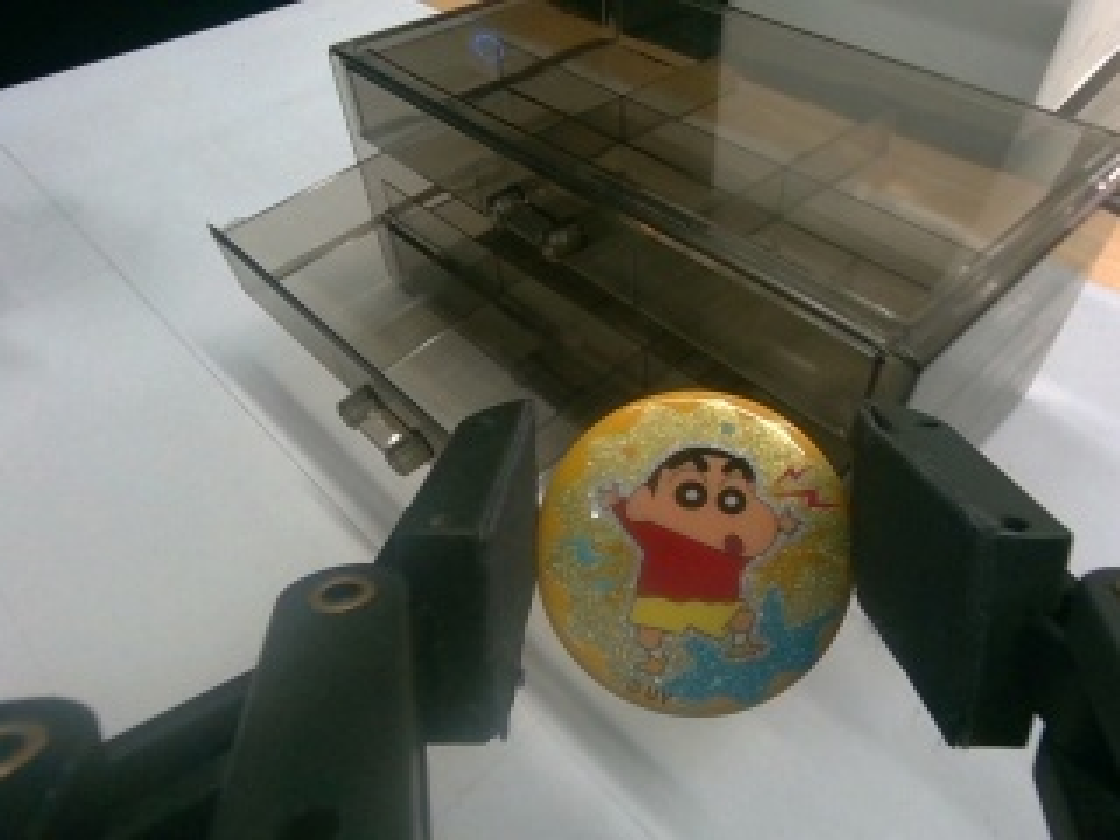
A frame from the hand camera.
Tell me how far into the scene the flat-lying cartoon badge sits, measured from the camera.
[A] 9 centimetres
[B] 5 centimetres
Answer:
A
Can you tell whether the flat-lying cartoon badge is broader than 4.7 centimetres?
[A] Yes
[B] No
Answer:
B
